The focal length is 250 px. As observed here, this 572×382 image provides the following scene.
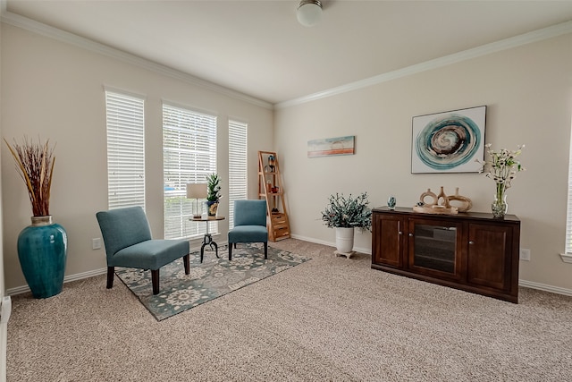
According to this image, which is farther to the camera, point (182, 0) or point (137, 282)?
point (137, 282)

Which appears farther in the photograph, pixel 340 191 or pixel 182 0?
pixel 340 191

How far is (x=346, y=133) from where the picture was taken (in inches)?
168

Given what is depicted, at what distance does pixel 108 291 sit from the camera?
2.64 meters

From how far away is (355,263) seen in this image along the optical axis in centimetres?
360

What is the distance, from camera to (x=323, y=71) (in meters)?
3.67

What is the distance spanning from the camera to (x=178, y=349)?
1.76 meters

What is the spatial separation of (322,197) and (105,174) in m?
3.32

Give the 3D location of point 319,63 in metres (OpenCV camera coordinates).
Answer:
(0.46, -1.76, 3.42)

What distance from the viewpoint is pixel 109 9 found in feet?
7.84

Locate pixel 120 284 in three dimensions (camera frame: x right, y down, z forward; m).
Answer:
(-1.87, 1.06, 2.80)

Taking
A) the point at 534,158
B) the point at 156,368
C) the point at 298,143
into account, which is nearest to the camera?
the point at 156,368

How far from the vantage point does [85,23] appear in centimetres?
262

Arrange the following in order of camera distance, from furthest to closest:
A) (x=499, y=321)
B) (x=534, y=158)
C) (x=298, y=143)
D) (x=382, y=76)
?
(x=298, y=143) → (x=382, y=76) → (x=534, y=158) → (x=499, y=321)

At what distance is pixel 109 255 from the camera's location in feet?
8.63

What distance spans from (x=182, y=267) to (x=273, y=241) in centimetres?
183

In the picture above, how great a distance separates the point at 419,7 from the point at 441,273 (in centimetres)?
276

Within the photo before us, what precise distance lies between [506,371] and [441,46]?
10.6 feet

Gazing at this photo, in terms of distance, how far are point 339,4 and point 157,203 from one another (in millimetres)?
3313

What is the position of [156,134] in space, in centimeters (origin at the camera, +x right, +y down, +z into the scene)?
(-187, -81, 359)

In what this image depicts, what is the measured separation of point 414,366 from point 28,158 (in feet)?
12.7

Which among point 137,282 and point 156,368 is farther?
point 137,282

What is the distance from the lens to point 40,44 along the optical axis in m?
2.68
